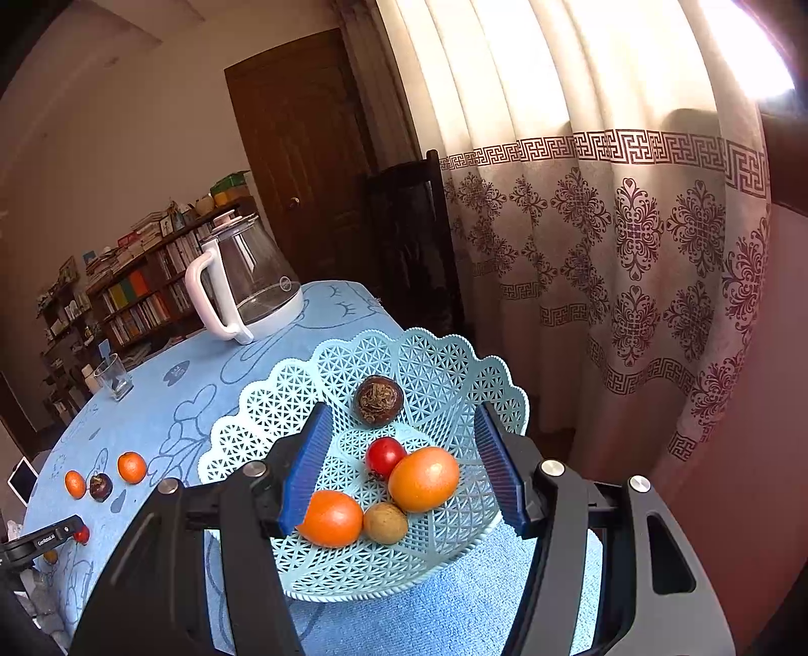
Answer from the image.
How wide does the dark fruit near (380, 397) measure? [centimetres] No need to be exact.
4 cm or so.
Estimate how far from the lens the dark fruit near (380, 397) is. [centimetres] No need to be exact.
23 cm from the camera.
how far the tomato near (385, 452) from the light-blue lattice basket near (442, 377)
[centimetres] No need to be exact.
The distance is about 8 cm.
